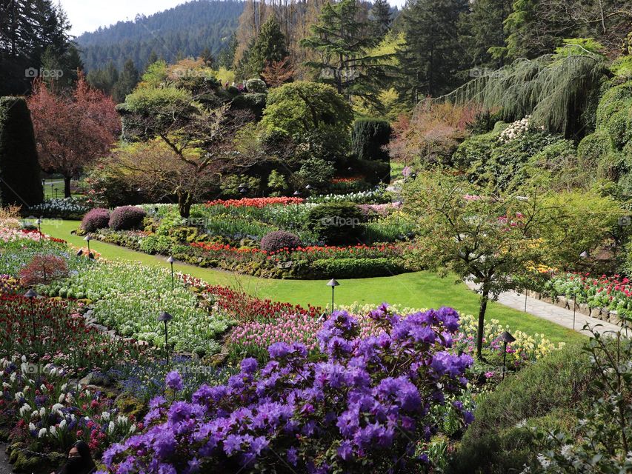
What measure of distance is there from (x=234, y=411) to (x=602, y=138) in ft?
54.0

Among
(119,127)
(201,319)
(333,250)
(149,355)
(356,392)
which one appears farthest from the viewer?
(119,127)

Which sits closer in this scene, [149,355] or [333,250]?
[149,355]

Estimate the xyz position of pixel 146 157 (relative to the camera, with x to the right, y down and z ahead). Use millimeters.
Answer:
(-5985, -2812, 17192)

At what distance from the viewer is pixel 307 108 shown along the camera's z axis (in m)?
25.5

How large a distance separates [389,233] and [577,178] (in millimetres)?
6152

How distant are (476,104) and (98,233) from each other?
17863 mm

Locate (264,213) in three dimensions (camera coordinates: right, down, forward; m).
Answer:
(-1.69, -0.78, 16.10)

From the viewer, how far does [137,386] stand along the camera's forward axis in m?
5.47

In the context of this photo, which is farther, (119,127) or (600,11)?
(119,127)

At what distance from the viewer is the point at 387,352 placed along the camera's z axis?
3046 mm

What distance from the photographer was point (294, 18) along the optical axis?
4724 centimetres

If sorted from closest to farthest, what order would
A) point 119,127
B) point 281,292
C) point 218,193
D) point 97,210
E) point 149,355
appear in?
1. point 149,355
2. point 281,292
3. point 97,210
4. point 218,193
5. point 119,127

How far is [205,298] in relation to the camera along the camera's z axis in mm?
8919

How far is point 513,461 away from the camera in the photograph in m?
2.81

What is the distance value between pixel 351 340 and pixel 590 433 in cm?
152

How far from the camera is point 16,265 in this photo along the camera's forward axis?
35.0 ft

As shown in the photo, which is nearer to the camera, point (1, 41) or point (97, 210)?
point (97, 210)

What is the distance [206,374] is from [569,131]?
18.3 meters

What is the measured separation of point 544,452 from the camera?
238cm

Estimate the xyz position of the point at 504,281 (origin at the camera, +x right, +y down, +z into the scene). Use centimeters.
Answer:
(257, 60, 652)

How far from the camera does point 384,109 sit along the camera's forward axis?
36.5 m

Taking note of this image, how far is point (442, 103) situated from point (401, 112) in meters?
10.0
